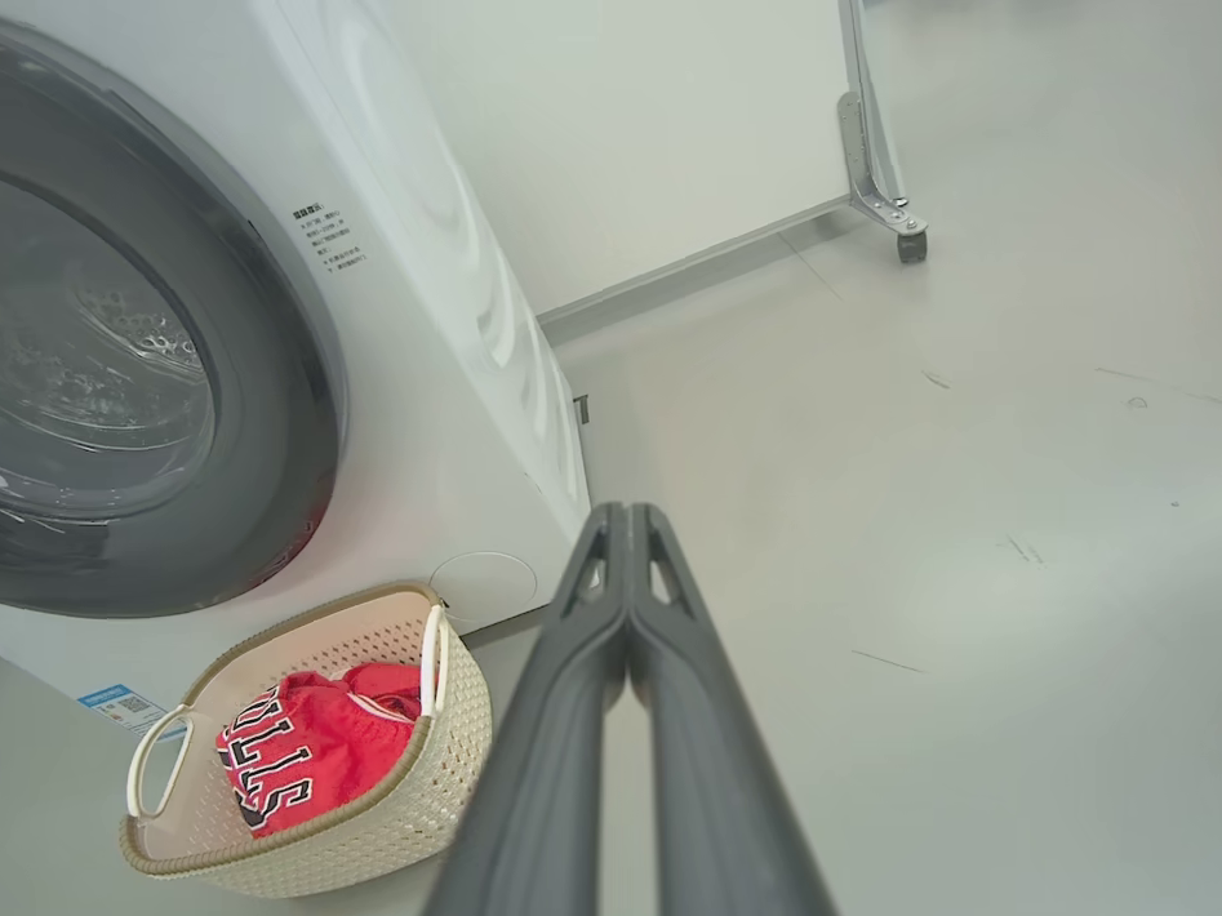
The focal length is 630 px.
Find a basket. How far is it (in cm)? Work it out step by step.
Position in the image: (198, 834)
Opposite edges: (252, 638), (350, 884)
Size in the image = sqrt((350 - 252)^2 + (884 - 638)^2) = 265 px
Real size ≈ 25.2 cm
Distance = focal length * real size / size in the image = 630 * 25.2 / 265 = 59.9 cm
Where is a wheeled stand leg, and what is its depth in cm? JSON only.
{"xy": [887, 210], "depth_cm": 98.8}
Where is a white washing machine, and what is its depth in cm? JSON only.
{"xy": [174, 404], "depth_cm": 52.8}
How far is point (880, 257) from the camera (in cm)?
98.7
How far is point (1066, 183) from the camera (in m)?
0.926
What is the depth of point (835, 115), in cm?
98.3
